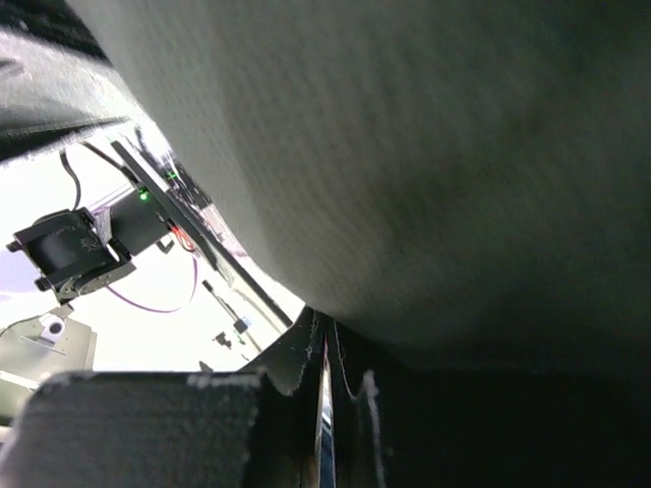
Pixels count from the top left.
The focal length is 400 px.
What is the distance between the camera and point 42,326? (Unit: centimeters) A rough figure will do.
90 centimeters.

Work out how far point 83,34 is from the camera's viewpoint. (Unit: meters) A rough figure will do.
0.10 meters.

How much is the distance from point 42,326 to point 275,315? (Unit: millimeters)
822 millimeters.

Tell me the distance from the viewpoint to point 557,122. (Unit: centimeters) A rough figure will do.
5 centimeters.

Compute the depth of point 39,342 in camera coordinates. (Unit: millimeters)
864 millimeters.

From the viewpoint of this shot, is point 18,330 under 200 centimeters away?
Yep.

